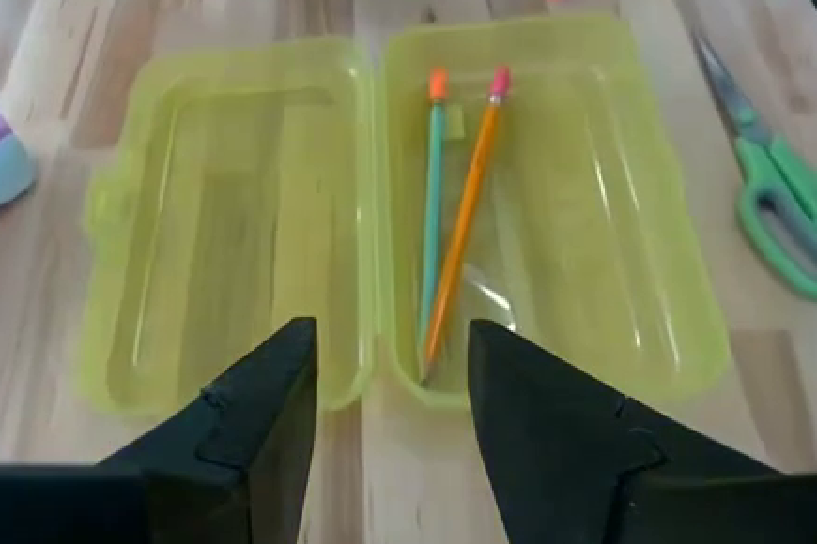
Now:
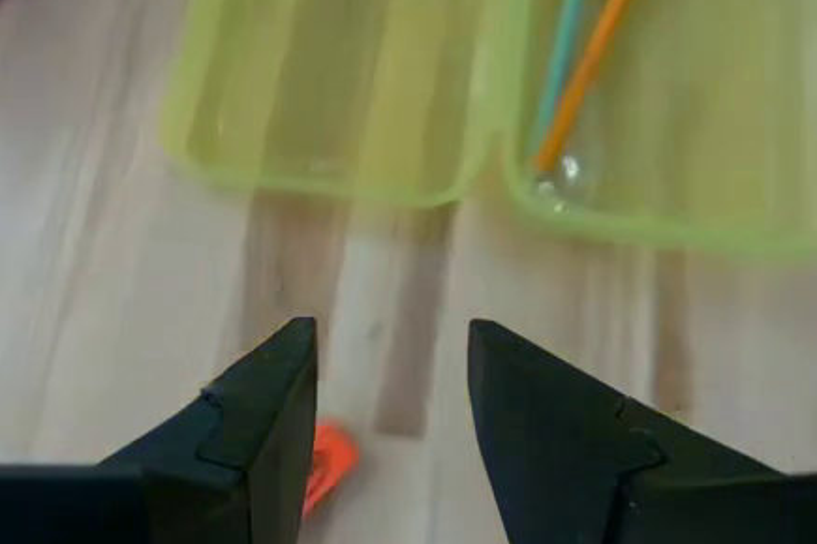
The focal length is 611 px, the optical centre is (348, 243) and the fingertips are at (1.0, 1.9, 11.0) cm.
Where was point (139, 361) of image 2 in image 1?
out of view
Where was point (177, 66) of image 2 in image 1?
[90, 313]
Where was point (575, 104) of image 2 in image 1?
[449, 295]
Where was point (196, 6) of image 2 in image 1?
[102, 256]
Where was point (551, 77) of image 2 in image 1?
[426, 274]
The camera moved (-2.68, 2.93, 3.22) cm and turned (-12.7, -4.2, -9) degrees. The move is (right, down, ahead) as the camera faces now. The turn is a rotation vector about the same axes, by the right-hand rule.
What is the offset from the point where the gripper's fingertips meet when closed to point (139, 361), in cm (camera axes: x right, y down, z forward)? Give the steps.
In image 1: out of view, so can't triangulate
Estimated depth: about 24.9 cm
Right of the camera = (x - centre x) * depth / focal length = (139 - 348) * 24.9 / 611 = -8.5 cm
Down from the camera = (y - centre y) * depth / focal length = (361 - 243) * 24.9 / 611 = 4.8 cm
Offset = (right, down, depth) - fingertips = (-8.5, 4.8, 24.9) - (1.0, 1.9, 11.0) = (-9.5, 2.9, 13.9) cm
Between the fingers? no
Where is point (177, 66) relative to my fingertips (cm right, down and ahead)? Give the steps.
In image 1: (90, 313)
Lens distortion: small
With the camera's turn undone = (90, 313) rotated by (12.7, 4.2, 9) degrees = (143, 140)
Parallax in y = 140 - 66 = 74 px
Pixels from centre = 140 - 243 = -103 px
Depth = (focal length * move down - pixels from centre * move ahead) / parallax = (611 * 2.93 - (-103) * 3.22) / 74 = (1790.23 - (-331.66)) / 74 = 2121.89 / 74 = 28.7 cm
Right of the camera = (x - centre x) * depth / focal length = (177 - 348) * 28.7 / 611 = -8.0 cm
Down from the camera = (y - centre y) * depth / focal length = (66 - 243) * 28.7 / 611 = -8.3 cm
Offset = (right, down, depth) - fingertips = (-8.0, -8.3, 28.7) - (1.0, 1.9, 11.0) = (-9.0, -10.2, 17.7) cm
Between the fingers? no
